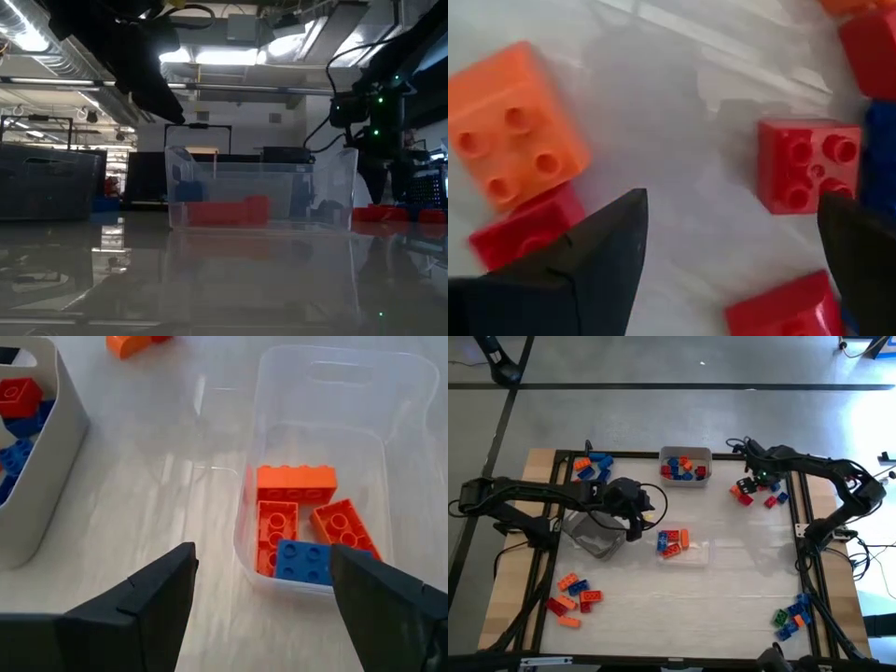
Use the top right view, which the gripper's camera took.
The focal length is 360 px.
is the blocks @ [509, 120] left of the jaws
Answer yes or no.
Yes
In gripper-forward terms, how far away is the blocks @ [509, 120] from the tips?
About 9 millimeters
